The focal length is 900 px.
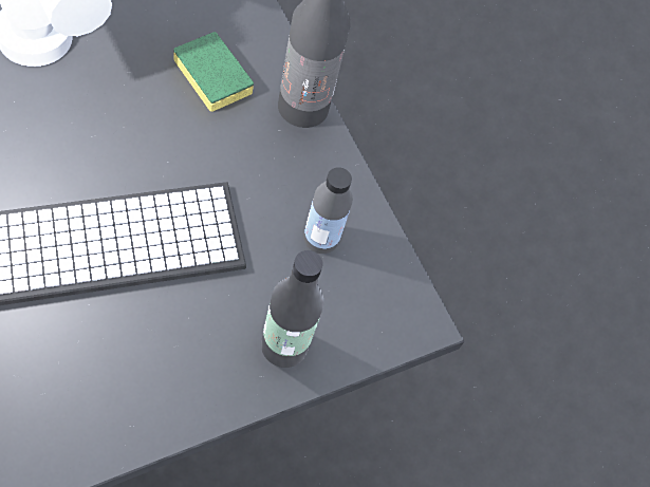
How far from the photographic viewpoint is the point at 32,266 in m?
1.121

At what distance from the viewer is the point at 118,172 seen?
1223mm

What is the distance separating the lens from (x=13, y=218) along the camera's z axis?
114.8cm

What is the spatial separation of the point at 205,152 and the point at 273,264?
197mm

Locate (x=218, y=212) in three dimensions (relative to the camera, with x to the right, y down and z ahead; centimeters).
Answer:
(-14.2, -4.1, 119.7)

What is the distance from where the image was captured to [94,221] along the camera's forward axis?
1164 mm

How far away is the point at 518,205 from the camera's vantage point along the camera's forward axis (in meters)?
2.267

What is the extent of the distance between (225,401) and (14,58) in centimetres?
58.9

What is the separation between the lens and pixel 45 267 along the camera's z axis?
1.123 metres

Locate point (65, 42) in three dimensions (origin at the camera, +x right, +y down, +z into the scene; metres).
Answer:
(-0.376, -0.290, 1.282)

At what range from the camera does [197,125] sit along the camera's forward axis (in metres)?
1.279

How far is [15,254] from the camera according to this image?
112.6cm

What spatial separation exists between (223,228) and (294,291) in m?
0.249

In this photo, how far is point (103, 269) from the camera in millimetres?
1133

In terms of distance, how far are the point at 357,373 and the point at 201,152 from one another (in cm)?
38.1

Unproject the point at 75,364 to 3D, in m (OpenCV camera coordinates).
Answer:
(-0.303, 0.148, 1.088)
